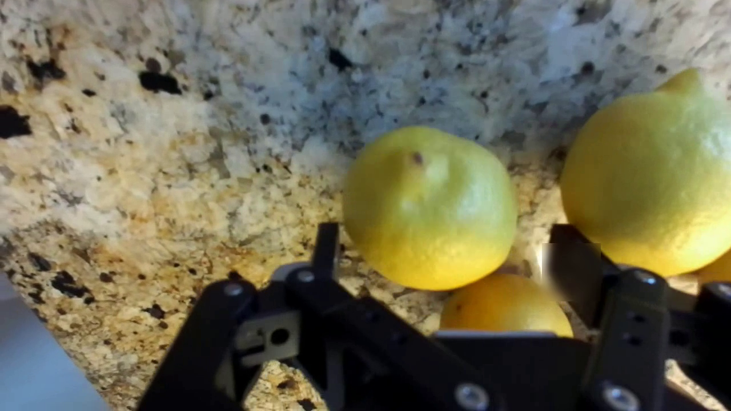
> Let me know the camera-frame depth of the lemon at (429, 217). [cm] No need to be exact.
13 centimetres
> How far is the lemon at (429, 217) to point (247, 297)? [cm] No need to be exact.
6 centimetres
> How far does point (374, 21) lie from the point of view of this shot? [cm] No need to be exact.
16 centimetres
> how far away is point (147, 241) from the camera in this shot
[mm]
217 millimetres
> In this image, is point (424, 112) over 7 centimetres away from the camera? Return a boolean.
true
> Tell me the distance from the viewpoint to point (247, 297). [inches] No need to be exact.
4 inches
